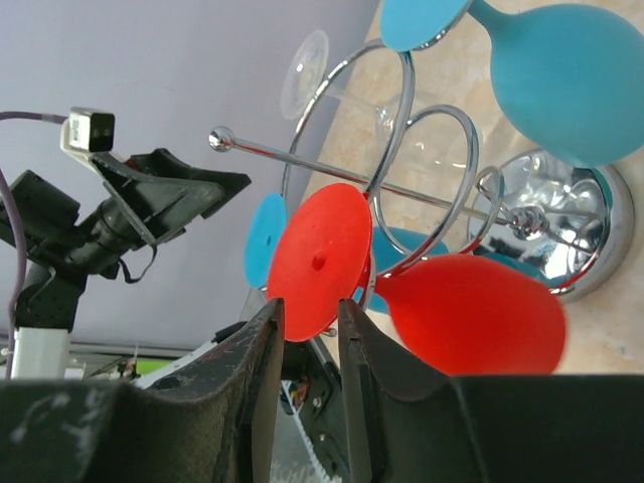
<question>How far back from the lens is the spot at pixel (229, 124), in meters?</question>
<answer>about 0.758m</answer>
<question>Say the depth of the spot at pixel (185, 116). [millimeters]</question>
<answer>about 724mm</answer>
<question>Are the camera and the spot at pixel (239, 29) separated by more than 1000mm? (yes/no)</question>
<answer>no</answer>
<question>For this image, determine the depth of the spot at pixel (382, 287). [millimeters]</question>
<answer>about 217mm</answer>
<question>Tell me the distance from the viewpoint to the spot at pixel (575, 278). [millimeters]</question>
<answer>about 320mm</answer>
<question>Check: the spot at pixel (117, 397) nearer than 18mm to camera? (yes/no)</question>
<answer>no</answer>
